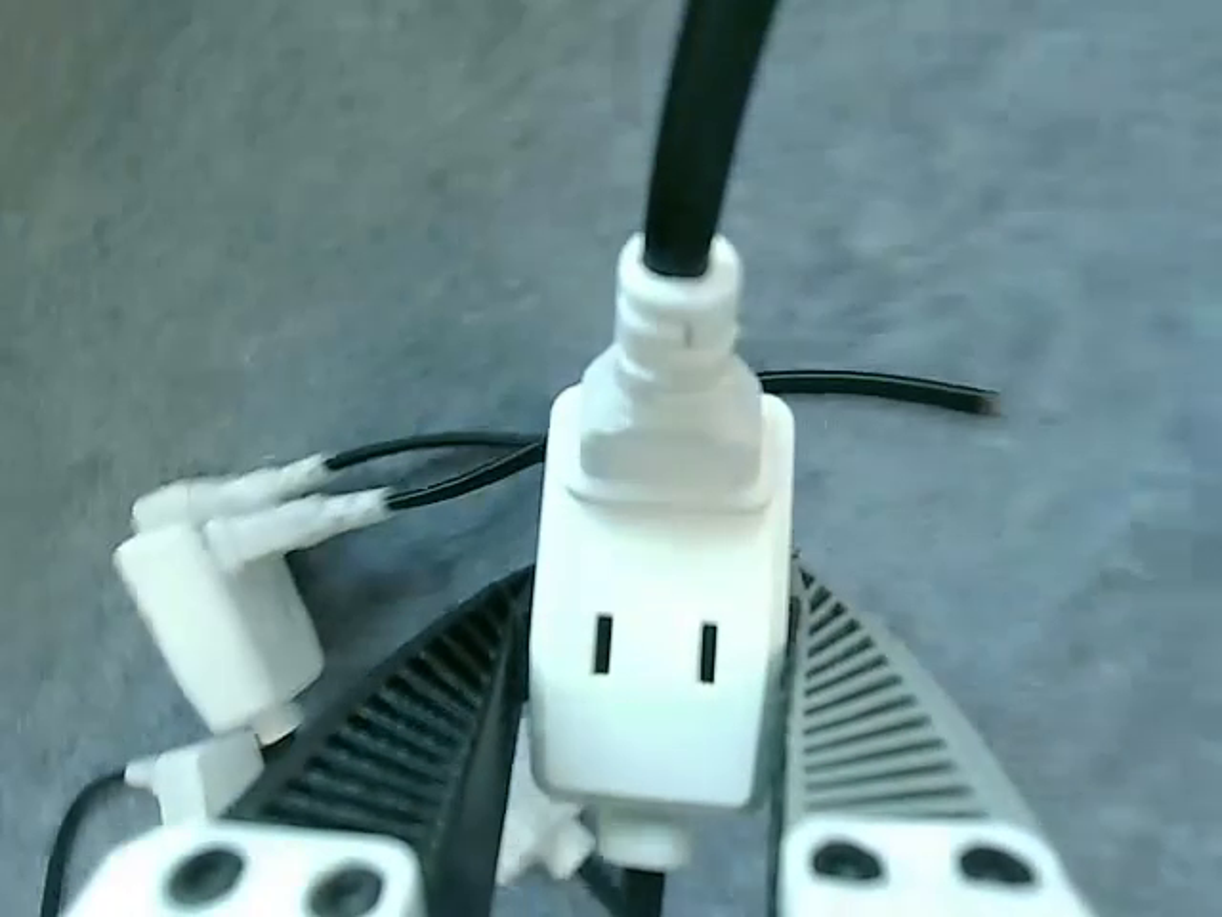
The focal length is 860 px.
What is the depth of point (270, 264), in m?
0.243
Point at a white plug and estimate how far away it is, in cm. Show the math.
Pixel: (659, 612)
Edges: (539, 547), (788, 559)
Size in the image = sqrt((788 - 539)**2 + (559 - 547)**2) = 249 px
Real size ~ 3.2 cm
Distance from the camera = focal length * real size / size in the image = 860 * 3.2 / 249 = 11.1 cm
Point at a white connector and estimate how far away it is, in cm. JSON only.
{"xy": [214, 591], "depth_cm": 22.1}
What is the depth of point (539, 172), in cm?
20.2
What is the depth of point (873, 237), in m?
0.169
